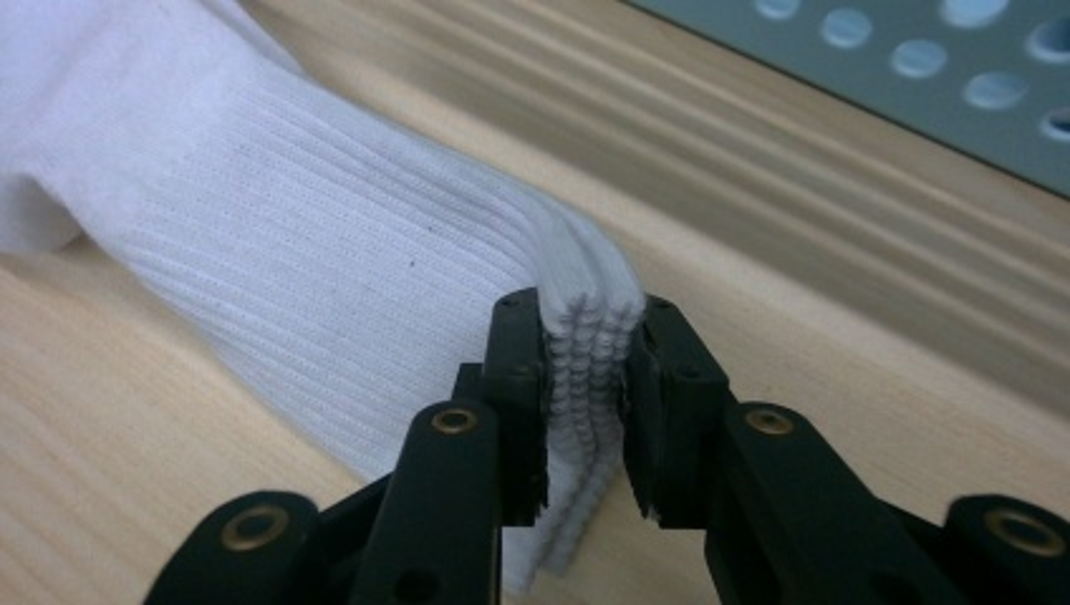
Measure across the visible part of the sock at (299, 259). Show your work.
Physical size ~ 6.2 cm
Endpoints: (228, 366), (389, 125)
Size in pixels = sqrt((389 - 228)**2 + (366 - 125)**2) = 290 px
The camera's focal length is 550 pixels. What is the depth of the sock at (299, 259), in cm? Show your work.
Distance from the camera = focal length * physical size / size in pixels = 550 * 6.2 / 290 = 11.8 cm
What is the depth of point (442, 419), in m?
0.07
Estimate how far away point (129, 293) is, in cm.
13.8
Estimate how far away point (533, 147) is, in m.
0.14
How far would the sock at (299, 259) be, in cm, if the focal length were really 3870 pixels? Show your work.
Distance from the camera = focal length * physical size / size in pixels = 3870 * 6.2 / 290 = 82.7 cm
